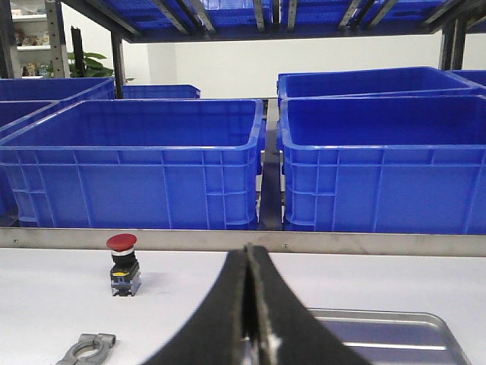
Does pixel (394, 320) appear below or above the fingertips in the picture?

In the picture, pixel (394, 320) is below the fingertips.

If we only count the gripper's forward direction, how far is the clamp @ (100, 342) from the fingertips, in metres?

The clamp @ (100, 342) is 0.215 metres ahead.

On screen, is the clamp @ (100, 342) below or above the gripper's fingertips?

The clamp @ (100, 342) appears below the gripper's fingertips in the photo.

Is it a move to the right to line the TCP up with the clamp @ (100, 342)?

No.

